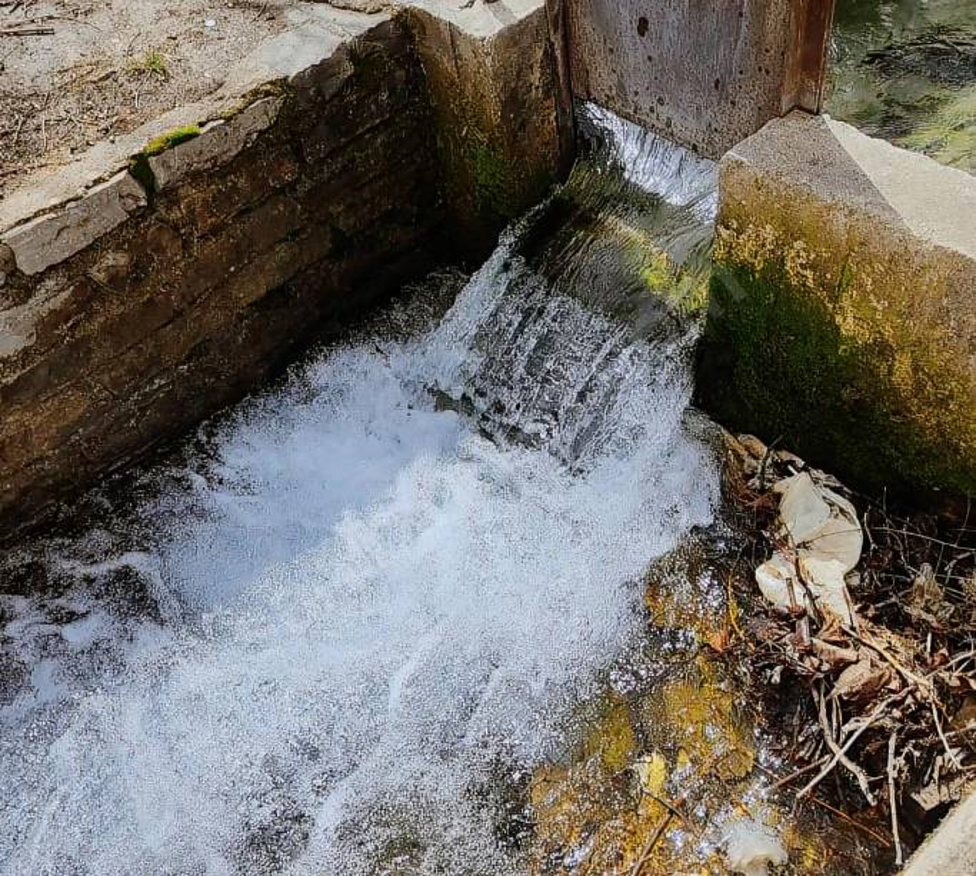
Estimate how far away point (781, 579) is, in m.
3.311
